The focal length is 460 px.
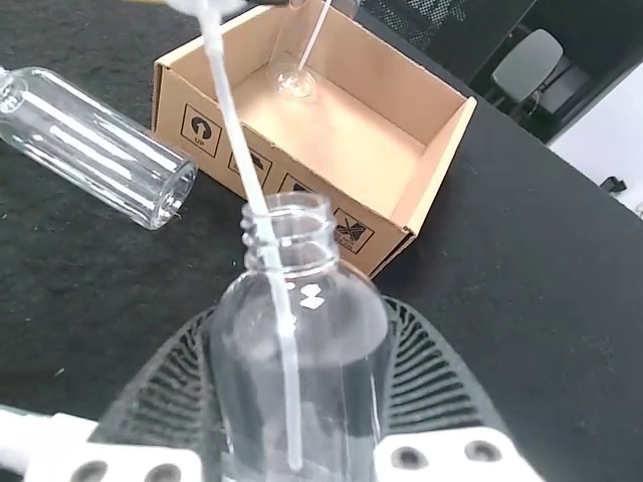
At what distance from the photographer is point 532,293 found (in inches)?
12.05

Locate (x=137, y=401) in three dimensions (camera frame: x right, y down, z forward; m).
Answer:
(-0.034, 0.031, 0.086)

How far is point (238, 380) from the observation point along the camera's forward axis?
9.3 cm

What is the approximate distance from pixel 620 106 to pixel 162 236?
5.776ft

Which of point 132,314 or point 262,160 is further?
point 262,160

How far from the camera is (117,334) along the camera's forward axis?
0.199 metres

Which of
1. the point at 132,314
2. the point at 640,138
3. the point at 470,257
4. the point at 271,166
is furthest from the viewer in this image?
the point at 640,138

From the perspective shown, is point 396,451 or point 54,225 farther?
point 54,225

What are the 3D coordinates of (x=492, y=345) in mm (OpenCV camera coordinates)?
(104, 65, 270)

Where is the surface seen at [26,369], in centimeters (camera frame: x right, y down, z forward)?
(-11.4, 5.3, 18.0)

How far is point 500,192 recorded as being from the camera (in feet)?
1.157

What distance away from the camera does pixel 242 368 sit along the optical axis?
0.093 m

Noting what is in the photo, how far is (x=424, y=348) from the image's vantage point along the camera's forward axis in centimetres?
9.9

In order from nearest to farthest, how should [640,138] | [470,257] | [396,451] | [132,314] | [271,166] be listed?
[396,451] < [132,314] < [271,166] < [470,257] < [640,138]

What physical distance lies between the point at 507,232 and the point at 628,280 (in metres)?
0.113

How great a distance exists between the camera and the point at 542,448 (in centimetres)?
24.6

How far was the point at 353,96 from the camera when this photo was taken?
355 millimetres

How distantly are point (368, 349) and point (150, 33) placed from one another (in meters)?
0.283

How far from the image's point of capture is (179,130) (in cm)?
26.1

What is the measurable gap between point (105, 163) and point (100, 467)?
172 mm

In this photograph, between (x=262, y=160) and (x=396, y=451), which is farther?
(x=262, y=160)

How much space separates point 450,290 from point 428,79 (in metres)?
0.161

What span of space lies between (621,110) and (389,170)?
5.239ft
